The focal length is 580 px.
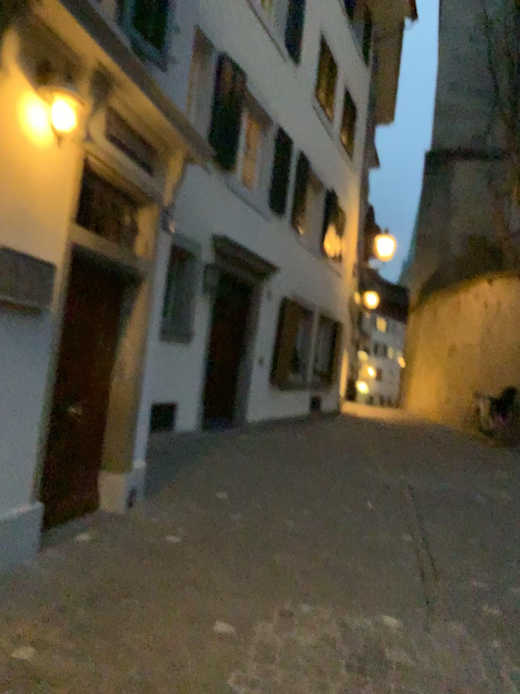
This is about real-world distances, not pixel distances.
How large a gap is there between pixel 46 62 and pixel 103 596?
2849mm

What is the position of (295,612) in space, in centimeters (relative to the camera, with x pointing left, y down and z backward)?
(-20, 150, -320)

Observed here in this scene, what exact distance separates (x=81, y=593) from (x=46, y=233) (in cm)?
196

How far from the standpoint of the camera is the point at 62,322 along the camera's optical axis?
145 inches

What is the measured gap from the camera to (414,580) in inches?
154

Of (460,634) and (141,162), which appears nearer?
(460,634)

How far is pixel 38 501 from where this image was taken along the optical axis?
3506 millimetres

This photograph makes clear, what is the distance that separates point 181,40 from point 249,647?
4.21 m

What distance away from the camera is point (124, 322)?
464cm

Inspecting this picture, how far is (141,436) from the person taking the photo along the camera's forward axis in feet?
15.5

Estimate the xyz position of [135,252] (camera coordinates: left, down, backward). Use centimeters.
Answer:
(97, -68, -457)

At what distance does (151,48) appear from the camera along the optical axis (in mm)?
4102

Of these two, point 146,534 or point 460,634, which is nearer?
point 460,634

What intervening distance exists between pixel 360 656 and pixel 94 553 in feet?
5.68

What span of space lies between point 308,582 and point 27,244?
103 inches

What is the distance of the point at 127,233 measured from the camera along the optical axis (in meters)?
4.42

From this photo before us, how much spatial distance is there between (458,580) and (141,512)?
7.83ft

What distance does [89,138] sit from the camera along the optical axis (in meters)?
3.50

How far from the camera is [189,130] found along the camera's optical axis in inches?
183

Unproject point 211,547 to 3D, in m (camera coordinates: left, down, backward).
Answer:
(0.33, 1.43, -4.02)
